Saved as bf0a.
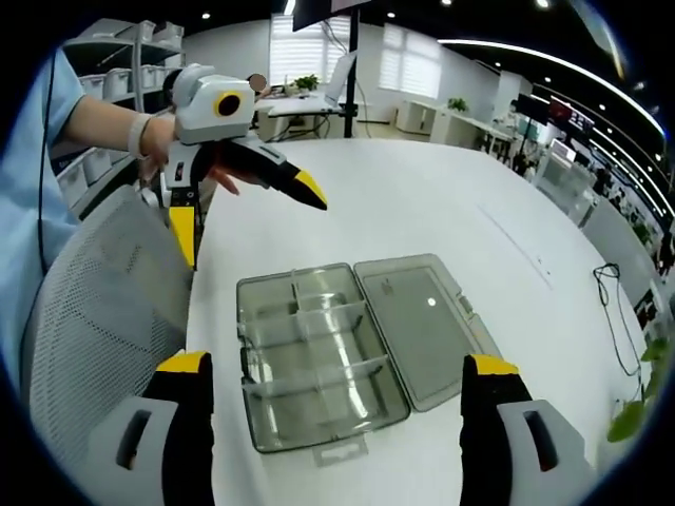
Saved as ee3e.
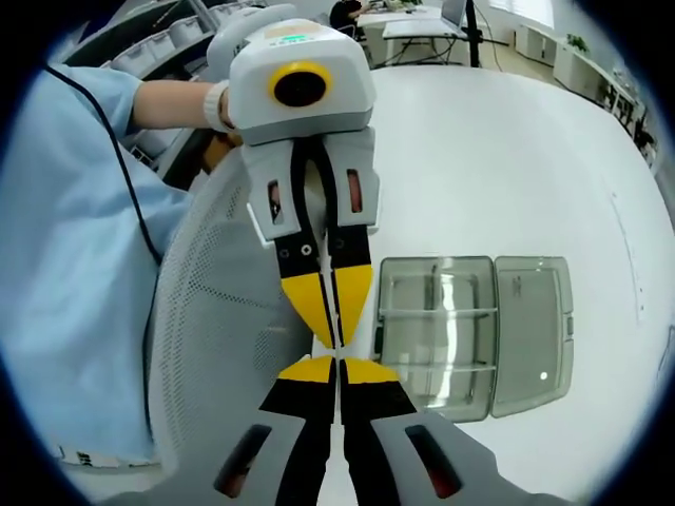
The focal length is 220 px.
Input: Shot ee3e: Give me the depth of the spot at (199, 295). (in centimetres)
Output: ~20.2 centimeters.
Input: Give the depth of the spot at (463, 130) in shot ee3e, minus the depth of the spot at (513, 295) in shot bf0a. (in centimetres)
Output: 4.4 centimeters.
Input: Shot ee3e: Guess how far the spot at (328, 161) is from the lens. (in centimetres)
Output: ~12.0 centimeters.
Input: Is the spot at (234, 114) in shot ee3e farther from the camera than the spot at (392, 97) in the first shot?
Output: No.
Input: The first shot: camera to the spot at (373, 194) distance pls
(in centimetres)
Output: ~42.7 centimeters.
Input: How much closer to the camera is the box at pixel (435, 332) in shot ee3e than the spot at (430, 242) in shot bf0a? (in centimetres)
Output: 11.9 centimeters.
